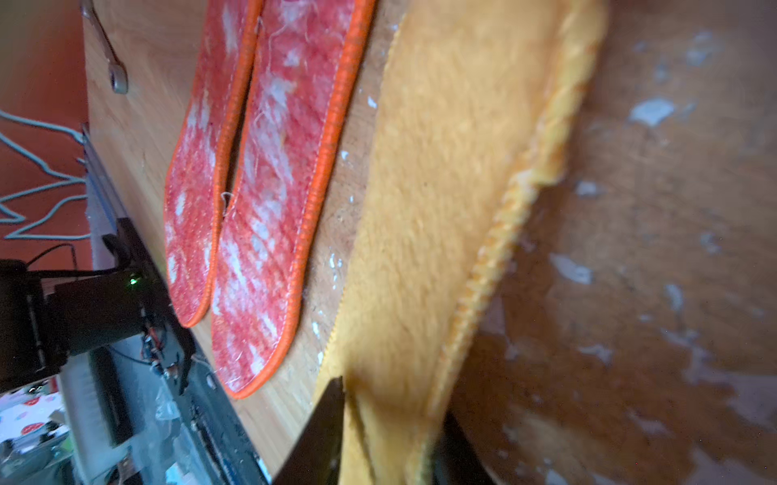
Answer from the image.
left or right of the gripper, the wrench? left
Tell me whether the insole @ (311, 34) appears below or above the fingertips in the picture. Above
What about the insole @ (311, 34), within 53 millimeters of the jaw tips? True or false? False
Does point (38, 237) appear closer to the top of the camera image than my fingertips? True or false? True
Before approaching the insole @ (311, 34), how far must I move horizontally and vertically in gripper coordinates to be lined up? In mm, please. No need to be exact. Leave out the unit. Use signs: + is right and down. (-26, -105)
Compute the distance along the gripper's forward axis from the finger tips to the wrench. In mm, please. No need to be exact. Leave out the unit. 216
